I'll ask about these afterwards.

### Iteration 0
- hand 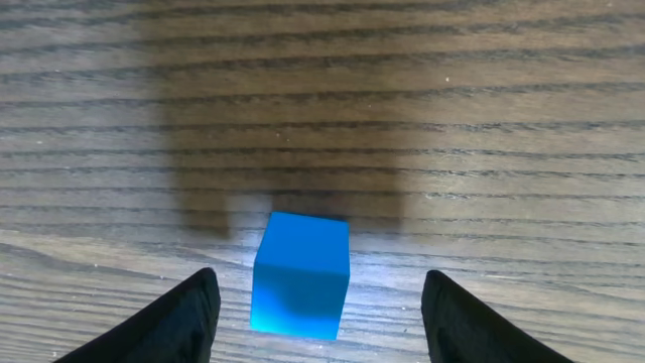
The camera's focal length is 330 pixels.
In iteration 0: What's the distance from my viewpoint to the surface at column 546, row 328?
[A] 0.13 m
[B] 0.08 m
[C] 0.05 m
A


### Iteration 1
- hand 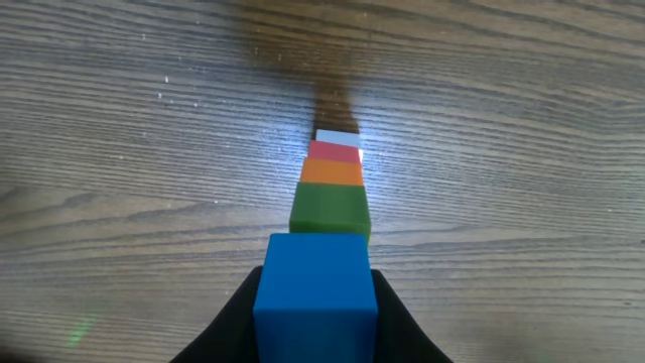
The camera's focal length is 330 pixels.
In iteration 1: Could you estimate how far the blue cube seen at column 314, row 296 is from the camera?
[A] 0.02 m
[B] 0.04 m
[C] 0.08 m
C

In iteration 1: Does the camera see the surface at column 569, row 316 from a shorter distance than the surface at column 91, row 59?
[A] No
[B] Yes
A

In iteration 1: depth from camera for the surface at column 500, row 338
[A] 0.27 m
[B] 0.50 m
A

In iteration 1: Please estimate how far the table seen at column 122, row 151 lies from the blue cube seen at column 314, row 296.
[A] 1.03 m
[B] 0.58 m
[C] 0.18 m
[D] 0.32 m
C

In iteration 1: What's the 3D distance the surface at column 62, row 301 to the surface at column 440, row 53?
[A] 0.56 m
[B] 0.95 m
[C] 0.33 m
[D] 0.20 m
C

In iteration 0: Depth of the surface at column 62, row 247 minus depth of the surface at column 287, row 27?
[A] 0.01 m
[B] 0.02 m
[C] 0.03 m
C

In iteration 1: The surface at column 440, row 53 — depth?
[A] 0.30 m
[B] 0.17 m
B

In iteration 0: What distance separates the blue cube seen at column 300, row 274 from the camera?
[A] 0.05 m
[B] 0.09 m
B

